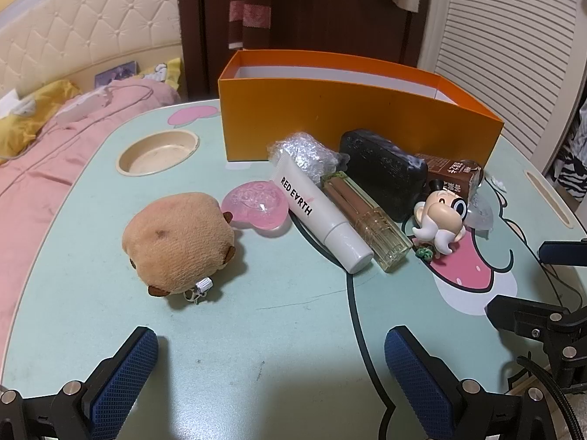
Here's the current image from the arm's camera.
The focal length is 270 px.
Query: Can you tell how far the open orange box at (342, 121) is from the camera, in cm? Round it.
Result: Around 17 centimeters.
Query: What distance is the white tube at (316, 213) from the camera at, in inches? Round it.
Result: The camera is 5 inches from the white tube at (316, 213).
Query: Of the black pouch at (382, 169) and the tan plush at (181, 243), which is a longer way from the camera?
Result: My answer is the black pouch.
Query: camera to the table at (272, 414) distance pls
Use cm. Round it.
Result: Maybe 9 centimeters.
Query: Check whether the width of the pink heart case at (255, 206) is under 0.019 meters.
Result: no
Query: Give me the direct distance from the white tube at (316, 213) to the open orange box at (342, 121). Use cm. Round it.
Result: That's roughly 8 centimeters.
